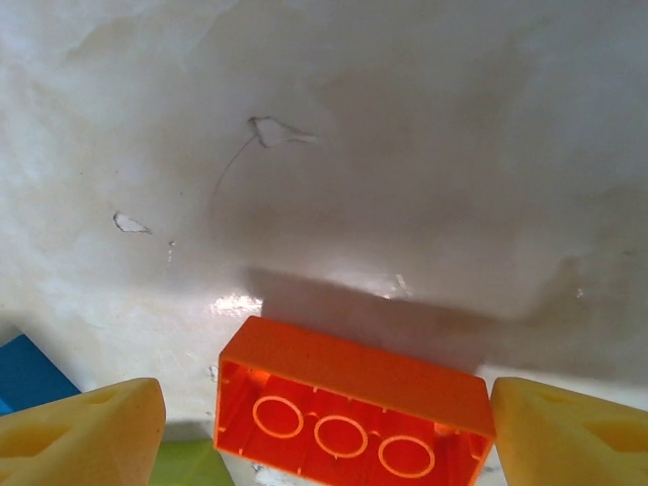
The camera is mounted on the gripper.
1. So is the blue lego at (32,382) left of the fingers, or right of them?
left
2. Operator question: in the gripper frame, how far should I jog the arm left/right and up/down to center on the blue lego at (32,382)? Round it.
The gripper should go 10 cm left and 3 cm down.
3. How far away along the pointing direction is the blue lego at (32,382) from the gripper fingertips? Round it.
Close to 3 cm.
